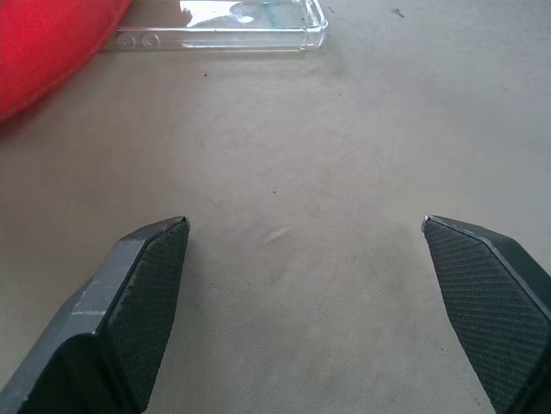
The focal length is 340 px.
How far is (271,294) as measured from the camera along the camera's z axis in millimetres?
98

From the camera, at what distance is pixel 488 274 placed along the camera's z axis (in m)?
0.07

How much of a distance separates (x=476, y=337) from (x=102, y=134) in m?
0.12

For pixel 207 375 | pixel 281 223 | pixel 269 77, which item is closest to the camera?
pixel 207 375

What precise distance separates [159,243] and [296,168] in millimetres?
61

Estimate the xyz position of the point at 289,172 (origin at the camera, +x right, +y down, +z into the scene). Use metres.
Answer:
(0.005, -0.013, 0.121)

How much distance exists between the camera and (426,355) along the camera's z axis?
9.5cm

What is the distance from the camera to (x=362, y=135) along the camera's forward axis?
0.444 ft

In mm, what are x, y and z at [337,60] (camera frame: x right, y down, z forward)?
(29, -68, 156)

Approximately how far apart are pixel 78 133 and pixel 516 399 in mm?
137

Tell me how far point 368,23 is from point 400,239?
12.0cm

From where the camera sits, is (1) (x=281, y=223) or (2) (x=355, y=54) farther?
(2) (x=355, y=54)

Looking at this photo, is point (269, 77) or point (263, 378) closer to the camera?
point (263, 378)

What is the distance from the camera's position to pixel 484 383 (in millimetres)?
71

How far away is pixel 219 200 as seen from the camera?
111 millimetres

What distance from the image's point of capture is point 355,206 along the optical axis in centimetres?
11.7

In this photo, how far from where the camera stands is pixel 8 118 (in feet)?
0.36

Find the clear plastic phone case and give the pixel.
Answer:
(250, 23)
